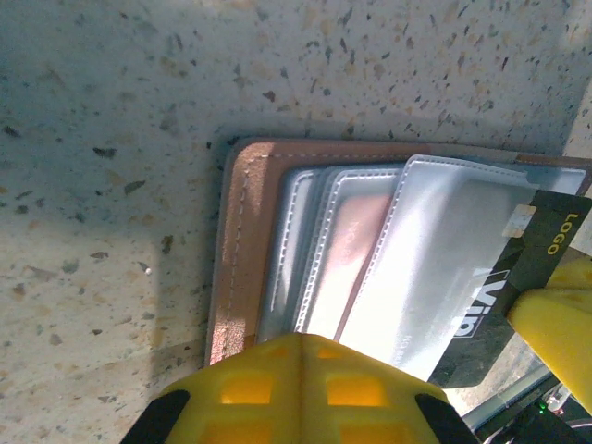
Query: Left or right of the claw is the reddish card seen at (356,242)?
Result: From what I can see, right.
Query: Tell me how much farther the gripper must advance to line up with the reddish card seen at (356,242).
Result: Roughly 0.3 in ahead of the tips.
